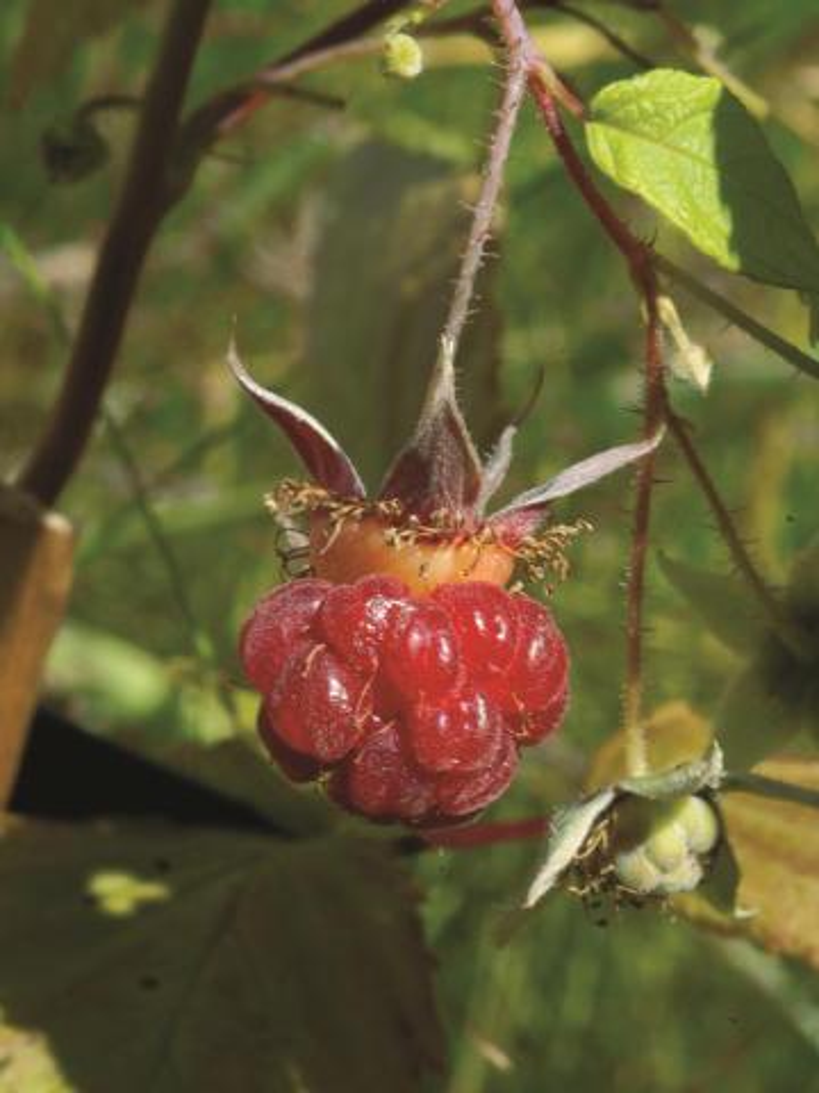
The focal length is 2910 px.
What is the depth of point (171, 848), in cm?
18.7
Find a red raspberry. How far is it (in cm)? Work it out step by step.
Position in the image: (408, 618)
Edges: (399, 818), (444, 340)
Apparent span = √((444 - 399)² + (818 - 340)²) = 480 px
Real span ≈ 2.2 cm
Depth = focal length · real span / apparent span = 2910 · 2.2 / 480 = 13.3 cm
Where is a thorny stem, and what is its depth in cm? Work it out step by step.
Position in the image: (485, 203)
Edges: (449, 356), (519, 53)
Apparent span = √((519 - 449)² + (356 - 53)²) = 311 px
Real span ≈ 1.4 cm
Depth = focal length · real span / apparent span = 2910 · 1.4 / 311 = 13.1 cm
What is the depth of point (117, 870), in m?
0.184
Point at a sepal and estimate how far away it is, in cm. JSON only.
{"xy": [437, 456], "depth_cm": 13.4}
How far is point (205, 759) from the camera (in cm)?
19.1
